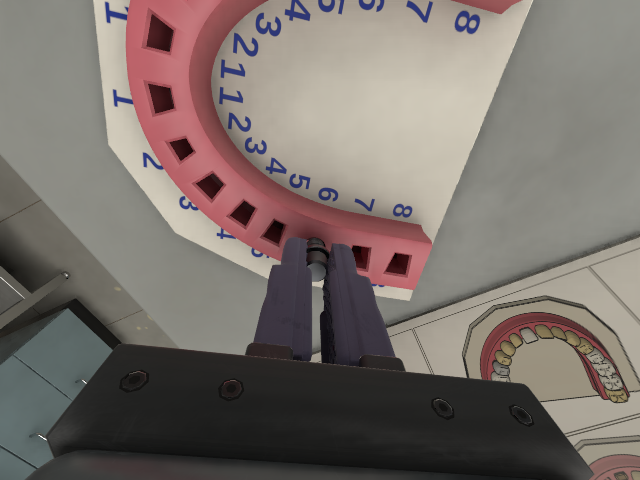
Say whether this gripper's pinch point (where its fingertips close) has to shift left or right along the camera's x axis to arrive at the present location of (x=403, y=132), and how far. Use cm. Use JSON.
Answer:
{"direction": "right", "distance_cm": 5.1}

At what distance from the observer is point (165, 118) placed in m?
0.138

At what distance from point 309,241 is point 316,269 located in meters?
0.027

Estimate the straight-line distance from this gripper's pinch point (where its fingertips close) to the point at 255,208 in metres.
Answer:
0.051

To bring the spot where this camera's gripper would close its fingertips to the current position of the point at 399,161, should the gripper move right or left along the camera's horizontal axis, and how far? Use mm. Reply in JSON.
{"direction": "right", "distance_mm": 51}

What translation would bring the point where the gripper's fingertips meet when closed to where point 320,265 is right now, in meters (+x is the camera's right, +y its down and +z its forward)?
(0.003, 0.000, -0.010)

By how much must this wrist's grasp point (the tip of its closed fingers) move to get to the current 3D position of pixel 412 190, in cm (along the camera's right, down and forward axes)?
(6.1, -4.4, 2.9)

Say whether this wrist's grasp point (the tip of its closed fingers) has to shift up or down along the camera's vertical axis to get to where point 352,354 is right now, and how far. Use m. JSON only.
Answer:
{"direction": "down", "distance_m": 0.020}

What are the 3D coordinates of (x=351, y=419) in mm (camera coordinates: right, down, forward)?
(6, 34, 54)

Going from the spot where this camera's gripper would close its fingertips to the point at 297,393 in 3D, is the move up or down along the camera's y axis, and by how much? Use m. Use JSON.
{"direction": "down", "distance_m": 0.018}

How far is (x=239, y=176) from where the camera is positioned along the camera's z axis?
0.152 meters

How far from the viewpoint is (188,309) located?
0.232 m

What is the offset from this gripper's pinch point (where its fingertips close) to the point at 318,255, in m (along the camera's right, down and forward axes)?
(0.002, -0.005, -0.006)

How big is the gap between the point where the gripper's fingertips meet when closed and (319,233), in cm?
2.2

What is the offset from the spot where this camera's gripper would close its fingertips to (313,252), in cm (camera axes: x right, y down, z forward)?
(-0.1, -0.6, -0.3)

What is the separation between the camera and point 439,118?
16.4 centimetres

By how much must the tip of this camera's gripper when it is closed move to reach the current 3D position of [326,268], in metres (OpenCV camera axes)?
(0.006, 0.002, -0.009)

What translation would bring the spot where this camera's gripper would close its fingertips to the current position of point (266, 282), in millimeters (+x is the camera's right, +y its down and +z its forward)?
(-39, 20, 70)
